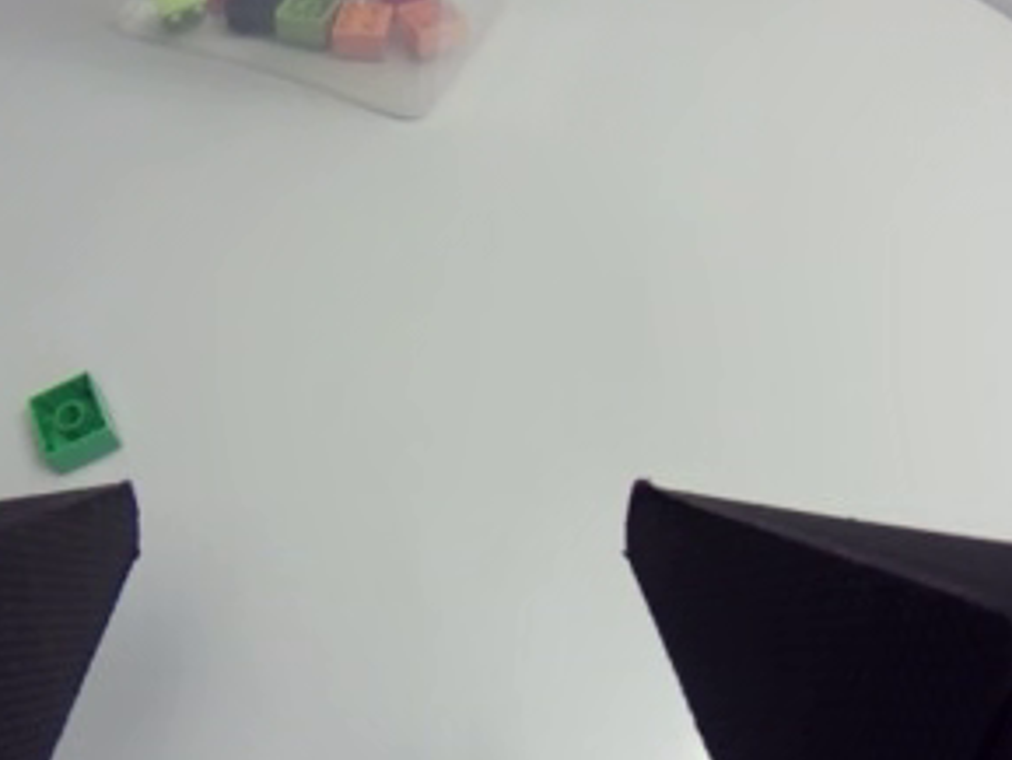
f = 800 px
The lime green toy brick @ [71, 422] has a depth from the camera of 33.3 centimeters.
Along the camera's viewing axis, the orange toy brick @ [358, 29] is 39.6 centimeters out.
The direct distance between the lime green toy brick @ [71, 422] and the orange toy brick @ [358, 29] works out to 24.0 centimeters.
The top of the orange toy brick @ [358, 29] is 7.5 centimeters above the table.
